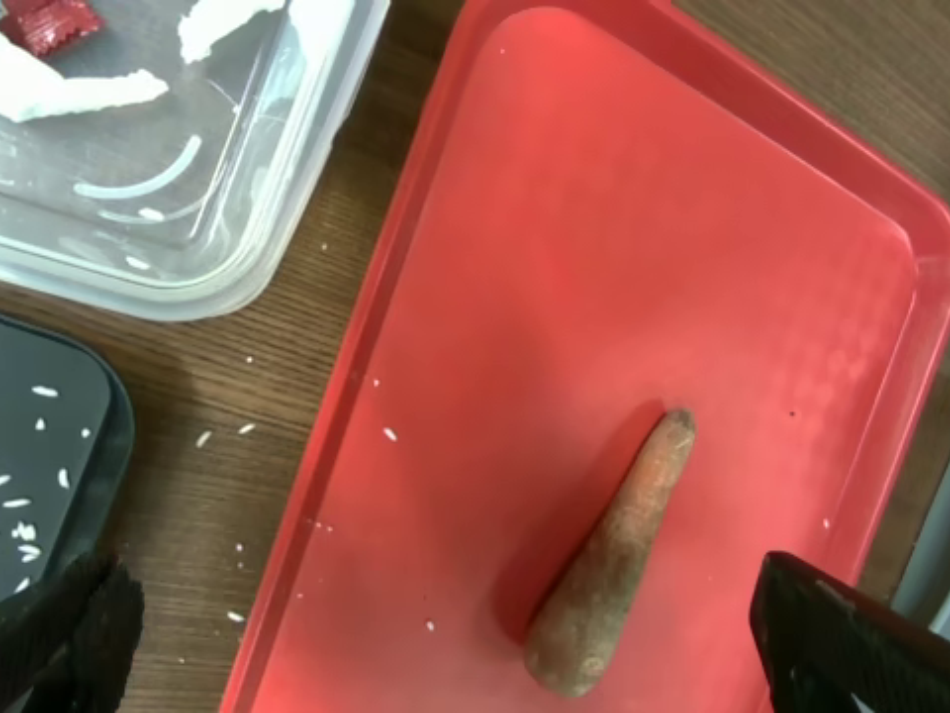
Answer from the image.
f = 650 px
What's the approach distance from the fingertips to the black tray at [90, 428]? 9.9 centimeters
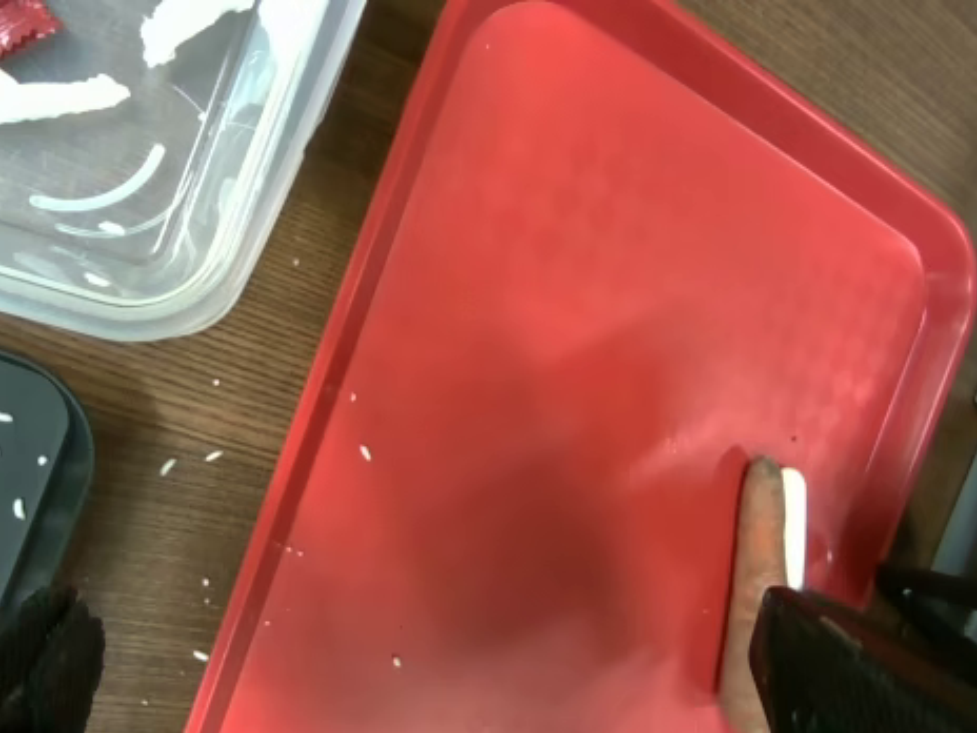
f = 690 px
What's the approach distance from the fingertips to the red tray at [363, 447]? 13.3 centimeters
